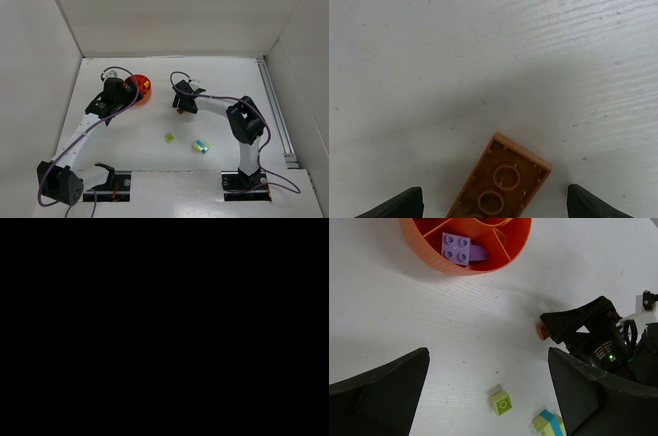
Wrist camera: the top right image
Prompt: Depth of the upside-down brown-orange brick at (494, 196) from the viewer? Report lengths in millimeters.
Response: 149

